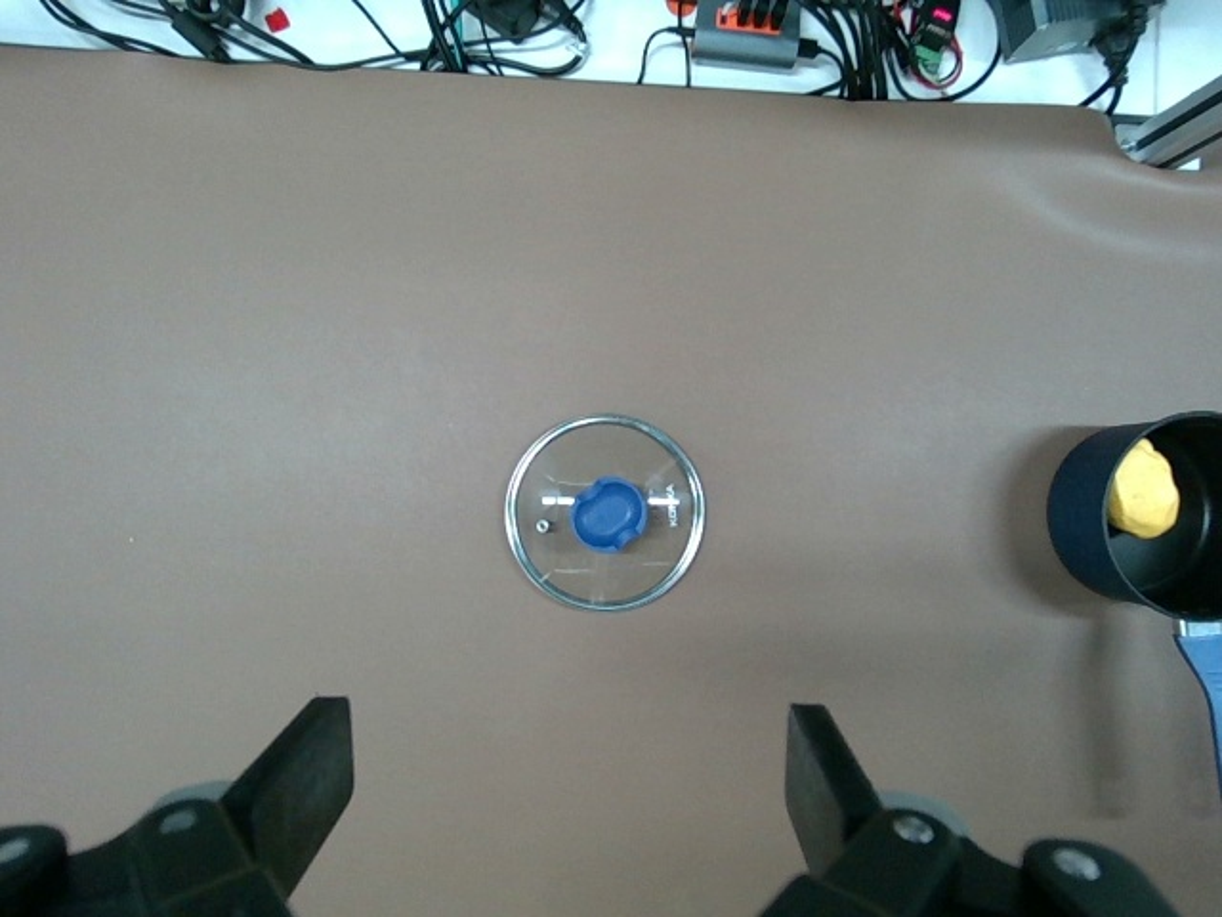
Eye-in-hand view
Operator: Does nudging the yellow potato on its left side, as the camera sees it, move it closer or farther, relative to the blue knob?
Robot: Farther
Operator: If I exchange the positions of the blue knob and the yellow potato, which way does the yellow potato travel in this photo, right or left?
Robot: Left
